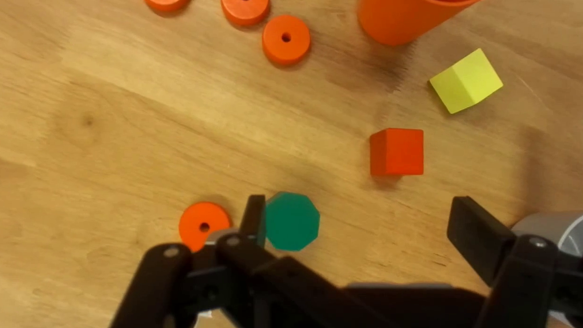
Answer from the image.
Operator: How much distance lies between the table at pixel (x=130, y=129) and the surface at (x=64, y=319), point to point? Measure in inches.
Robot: Approx. 5.5 in
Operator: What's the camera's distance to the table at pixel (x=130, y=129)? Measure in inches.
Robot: Approx. 10.0 in
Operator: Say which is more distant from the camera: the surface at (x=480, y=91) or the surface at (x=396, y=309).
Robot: The surface at (x=480, y=91)
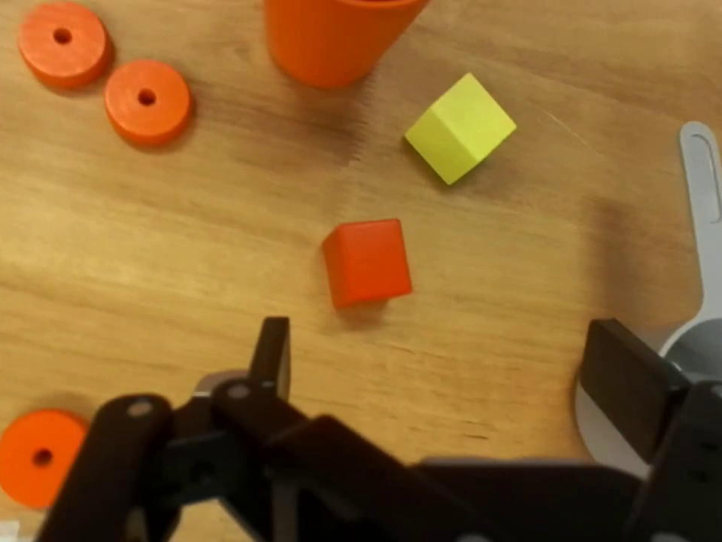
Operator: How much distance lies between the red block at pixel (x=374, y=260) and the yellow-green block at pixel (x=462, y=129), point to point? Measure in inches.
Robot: Approx. 3.0 in
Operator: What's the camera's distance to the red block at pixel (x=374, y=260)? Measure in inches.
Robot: Approx. 9.0 in
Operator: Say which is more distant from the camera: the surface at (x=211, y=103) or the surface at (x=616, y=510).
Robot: The surface at (x=211, y=103)
